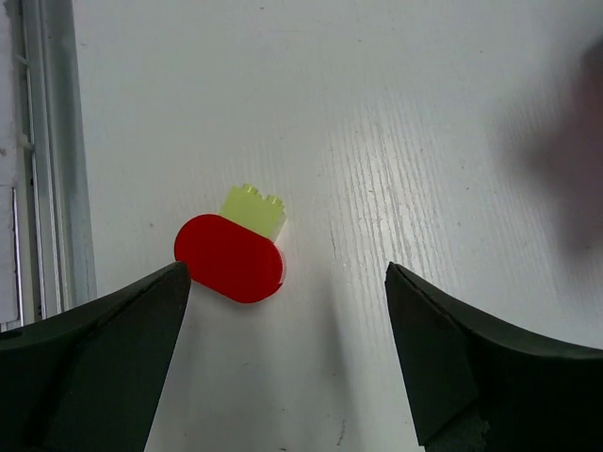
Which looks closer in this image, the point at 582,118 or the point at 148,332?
the point at 148,332

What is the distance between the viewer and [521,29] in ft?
0.804

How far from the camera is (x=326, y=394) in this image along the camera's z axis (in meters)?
0.224

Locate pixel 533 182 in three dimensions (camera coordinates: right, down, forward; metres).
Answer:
(0.148, -0.032, 0.233)

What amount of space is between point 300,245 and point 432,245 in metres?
0.083

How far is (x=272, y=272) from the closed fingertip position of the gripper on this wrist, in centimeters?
5.4

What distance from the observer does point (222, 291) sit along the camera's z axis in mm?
202

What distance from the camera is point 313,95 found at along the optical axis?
246 mm

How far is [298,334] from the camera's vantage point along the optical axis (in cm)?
22.8

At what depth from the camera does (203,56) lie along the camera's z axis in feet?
0.831

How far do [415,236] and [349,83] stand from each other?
0.111 m

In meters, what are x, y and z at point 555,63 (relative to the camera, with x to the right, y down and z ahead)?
(0.168, -0.111, 0.241)

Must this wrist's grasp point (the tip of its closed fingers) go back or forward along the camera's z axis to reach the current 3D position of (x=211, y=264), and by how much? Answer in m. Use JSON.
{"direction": "forward", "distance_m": 0.055}

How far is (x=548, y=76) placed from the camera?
0.241m

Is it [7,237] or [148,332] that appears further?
[7,237]

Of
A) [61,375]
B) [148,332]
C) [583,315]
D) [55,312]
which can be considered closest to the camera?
[61,375]

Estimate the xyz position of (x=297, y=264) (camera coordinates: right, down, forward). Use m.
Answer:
(-0.003, 0.021, 0.234)

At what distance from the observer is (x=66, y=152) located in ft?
0.829

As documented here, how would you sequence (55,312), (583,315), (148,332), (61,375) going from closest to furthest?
(61,375) → (148,332) → (583,315) → (55,312)

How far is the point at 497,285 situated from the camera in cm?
22.7

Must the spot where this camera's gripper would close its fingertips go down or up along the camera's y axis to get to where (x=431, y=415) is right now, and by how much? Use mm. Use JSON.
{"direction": "down", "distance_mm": 34}

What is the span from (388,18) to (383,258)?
16.4cm

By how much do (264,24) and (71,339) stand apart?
24.4 centimetres

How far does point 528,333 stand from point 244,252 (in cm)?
14.8

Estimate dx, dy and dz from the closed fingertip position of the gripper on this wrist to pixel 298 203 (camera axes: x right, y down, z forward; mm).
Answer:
(4, -34, 89)

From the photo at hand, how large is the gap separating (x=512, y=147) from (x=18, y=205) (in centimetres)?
32.8
